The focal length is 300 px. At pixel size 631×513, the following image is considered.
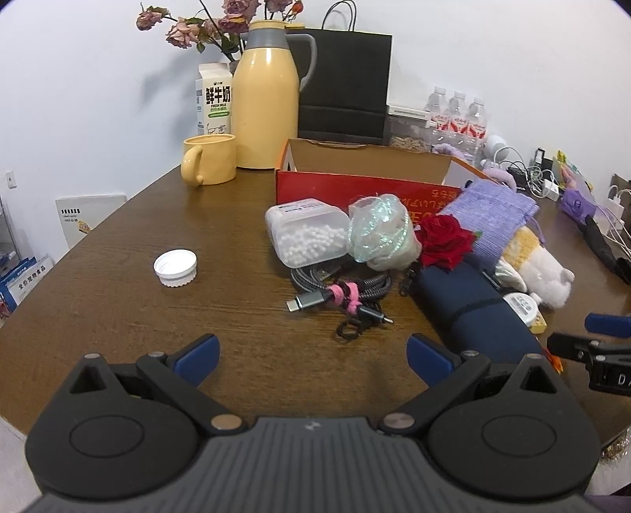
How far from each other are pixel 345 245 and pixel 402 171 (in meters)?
0.348

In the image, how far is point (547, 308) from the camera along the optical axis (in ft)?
0.800

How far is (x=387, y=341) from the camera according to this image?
209 mm

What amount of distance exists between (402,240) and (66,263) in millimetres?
369

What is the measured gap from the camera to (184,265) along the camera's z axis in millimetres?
246

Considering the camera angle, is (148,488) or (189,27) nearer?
(148,488)

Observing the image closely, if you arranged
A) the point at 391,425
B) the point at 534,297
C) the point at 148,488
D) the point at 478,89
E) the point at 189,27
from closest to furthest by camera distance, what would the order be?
the point at 148,488
the point at 391,425
the point at 534,297
the point at 189,27
the point at 478,89

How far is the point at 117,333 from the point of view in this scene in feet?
0.632

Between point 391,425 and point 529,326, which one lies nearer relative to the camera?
point 391,425

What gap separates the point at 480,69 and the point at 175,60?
0.876 meters

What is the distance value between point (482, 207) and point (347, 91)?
1.602 ft

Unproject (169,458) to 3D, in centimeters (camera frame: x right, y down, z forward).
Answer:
(-2.8, 3.8, 4.3)

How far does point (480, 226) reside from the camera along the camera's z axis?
0.245m

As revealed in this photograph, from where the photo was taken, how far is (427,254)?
24.3cm

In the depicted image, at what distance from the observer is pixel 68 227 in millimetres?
916

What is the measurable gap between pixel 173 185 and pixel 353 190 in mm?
340

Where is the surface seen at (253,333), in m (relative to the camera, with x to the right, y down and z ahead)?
(-0.044, 0.051, 0.209)

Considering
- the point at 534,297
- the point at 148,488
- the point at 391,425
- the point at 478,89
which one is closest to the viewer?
the point at 148,488

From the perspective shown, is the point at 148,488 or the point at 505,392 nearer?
the point at 148,488

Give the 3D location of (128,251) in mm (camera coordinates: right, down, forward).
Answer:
(-212, -14, 291)

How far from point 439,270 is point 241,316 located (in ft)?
0.549

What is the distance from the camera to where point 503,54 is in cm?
56.6

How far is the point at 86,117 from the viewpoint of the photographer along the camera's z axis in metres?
0.693
